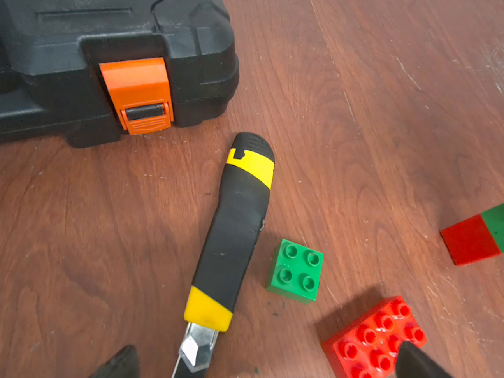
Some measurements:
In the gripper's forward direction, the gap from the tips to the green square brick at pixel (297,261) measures 8.1 cm.
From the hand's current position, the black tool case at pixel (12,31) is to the left.
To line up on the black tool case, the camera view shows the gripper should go up.
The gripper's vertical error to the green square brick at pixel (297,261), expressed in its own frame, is 2.6 cm down.
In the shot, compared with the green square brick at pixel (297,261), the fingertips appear lower.
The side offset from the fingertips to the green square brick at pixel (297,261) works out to 1.8 cm right.
